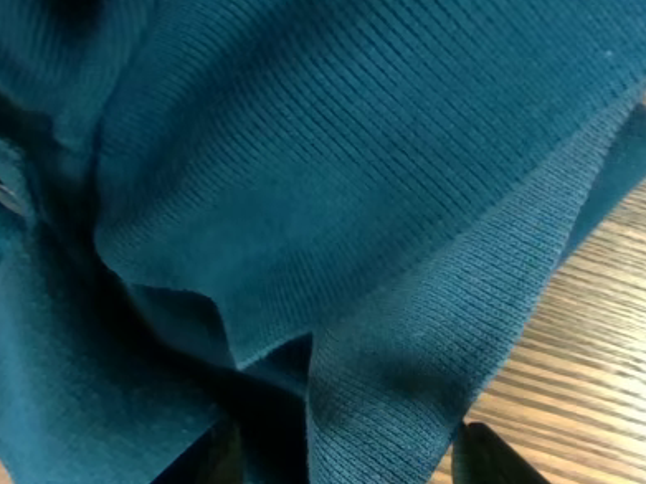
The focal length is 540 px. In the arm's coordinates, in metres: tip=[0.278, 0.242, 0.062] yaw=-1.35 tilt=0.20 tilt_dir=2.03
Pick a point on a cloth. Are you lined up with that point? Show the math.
Cloth: at (308, 144)
Where the gripper would land: (359, 441)
Offset right in the image ≈ -0.010 m
Offset up in the image ≈ 0.051 m
Image right, in the arm's axes = (cos(yaw), sin(yaw)) = (cos(-1.35), sin(-1.35)) = (0.219, -0.976)
Image up, in the arm's axes = (-sin(yaw), cos(yaw)) = (0.976, 0.219)
Move = offset right · image right + offset up · image up = -0.010 · (0.219, -0.976) + 0.051 · (0.976, 0.219) = (0.048, 0.021) m
New position = tip + move = (0.278, 0.242) + (0.048, 0.021) = (0.326, 0.263) m
Length of the move = √(0.048² + 0.021²) = 0.052 m
Lined up (within 0.02 m)? 0.052 ≥ 0.02, so no
